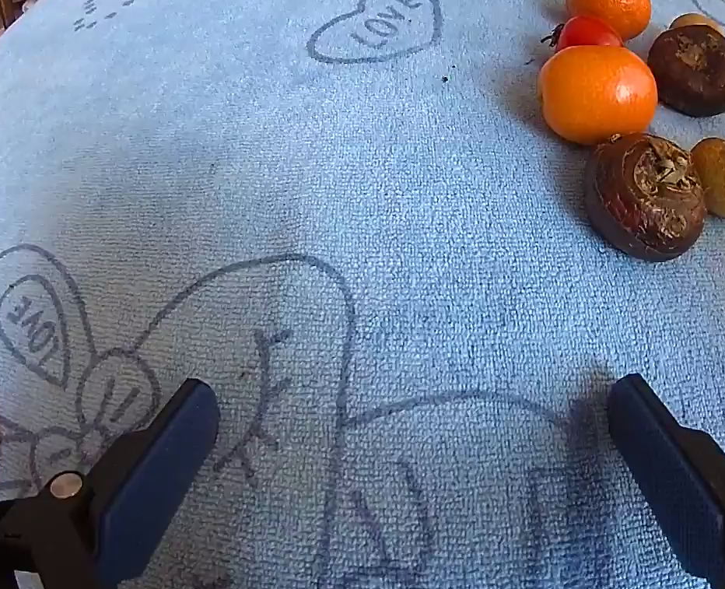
In terms of distance to the camera, which is greater: the surface at (159, 186) or the surface at (146, 367)?
My answer is the surface at (159, 186).

Does the surface at (263, 365) lie beyond 0.28 metres of the camera? Yes or no?
no

The surface at (44, 378) or the surface at (631, 415), farther from camera?
The farther one is the surface at (44, 378).

What is the distance between the camera and the surface at (89, 466)?
0.105 metres.

how far is it the surface at (159, 186) to the surface at (146, 367)
0.066 metres

Is the surface at (468, 409) less than 0.2 metres away from where the picture was taken? Yes or no?
yes

how far away is the surface at (468, 409) from the surface at (89, 466)
About 0.098 metres.

